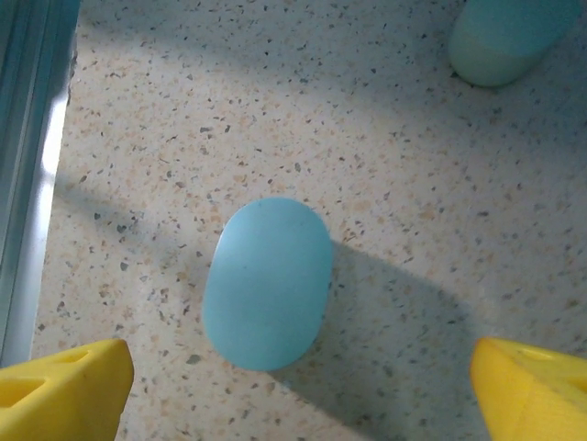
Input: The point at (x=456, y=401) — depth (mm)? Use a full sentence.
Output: The point at (x=456, y=401) has a depth from the camera of 129 millimetres.
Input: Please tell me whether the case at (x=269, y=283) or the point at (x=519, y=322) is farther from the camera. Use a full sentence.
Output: When the case at (x=269, y=283) and the point at (x=519, y=322) are compared by camera distance, the farther is the point at (x=519, y=322).
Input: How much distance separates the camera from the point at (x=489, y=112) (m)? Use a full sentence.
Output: The distance between the lens and the point at (x=489, y=112) is 0.169 metres.
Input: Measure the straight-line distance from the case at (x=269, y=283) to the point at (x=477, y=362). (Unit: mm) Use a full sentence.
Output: The case at (x=269, y=283) and the point at (x=477, y=362) are 62 millimetres apart.
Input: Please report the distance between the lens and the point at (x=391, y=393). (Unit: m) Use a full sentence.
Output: The point at (x=391, y=393) has a depth from the camera of 0.130 metres.
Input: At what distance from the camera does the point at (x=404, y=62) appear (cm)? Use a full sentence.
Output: In this image, the depth of the point at (x=404, y=62) is roughly 17.9 centimetres.
